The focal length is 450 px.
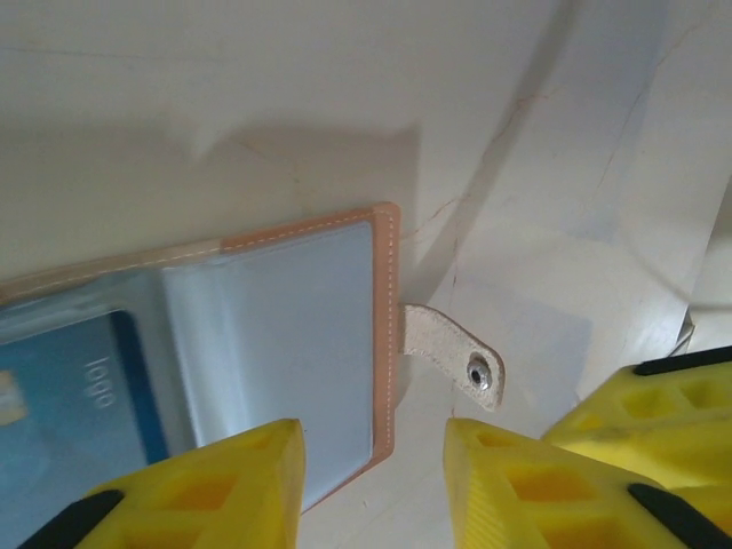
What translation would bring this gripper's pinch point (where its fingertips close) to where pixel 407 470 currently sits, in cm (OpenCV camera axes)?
(1.8, 5.7, 11.6)

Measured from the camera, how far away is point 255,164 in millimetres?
113

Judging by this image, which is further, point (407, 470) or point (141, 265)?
point (407, 470)

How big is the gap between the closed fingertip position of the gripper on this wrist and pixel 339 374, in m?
0.056

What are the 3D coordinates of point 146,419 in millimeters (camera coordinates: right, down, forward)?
(-50, 33, 101)

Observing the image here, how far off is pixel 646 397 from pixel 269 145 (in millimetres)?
112

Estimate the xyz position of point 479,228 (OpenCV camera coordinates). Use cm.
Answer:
(4.7, -1.9, 18.7)

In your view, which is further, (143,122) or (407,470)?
(407,470)

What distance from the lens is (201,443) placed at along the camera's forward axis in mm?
116

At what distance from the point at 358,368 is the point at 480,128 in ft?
0.325

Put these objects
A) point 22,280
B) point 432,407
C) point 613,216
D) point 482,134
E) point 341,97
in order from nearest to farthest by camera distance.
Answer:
point 22,280 → point 341,97 → point 482,134 → point 432,407 → point 613,216

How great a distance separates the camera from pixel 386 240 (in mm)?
150

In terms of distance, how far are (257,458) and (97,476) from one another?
0.050 m

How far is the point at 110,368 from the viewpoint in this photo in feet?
0.303

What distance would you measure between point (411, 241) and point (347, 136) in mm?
48

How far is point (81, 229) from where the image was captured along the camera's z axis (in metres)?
0.093

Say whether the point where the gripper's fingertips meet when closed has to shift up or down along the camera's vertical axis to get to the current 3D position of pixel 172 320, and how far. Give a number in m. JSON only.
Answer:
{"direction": "up", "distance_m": 0.024}

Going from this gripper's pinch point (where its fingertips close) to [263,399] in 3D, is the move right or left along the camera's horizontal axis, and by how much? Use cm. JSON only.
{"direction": "left", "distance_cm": 3.1}

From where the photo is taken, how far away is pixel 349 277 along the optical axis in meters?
0.142

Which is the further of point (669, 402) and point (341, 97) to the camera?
point (341, 97)

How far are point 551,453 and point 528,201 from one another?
154 millimetres

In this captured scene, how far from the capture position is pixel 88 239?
9.4cm

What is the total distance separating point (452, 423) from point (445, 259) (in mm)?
98

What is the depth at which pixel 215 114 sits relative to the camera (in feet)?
0.340

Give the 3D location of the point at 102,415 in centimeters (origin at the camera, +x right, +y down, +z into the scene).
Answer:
(-5.6, 3.0, 9.4)

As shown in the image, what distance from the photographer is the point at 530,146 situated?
194mm

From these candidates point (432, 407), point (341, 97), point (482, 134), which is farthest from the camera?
point (432, 407)
